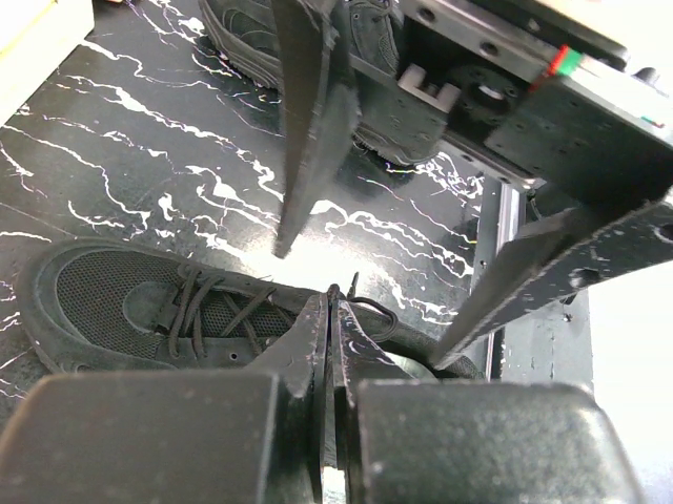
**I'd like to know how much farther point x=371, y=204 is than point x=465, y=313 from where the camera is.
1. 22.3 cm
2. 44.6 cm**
1

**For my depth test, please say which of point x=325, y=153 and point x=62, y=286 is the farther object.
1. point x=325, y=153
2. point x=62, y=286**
2

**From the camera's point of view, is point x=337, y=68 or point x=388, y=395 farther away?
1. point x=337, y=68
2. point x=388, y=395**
1

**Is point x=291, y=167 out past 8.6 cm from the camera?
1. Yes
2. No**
1

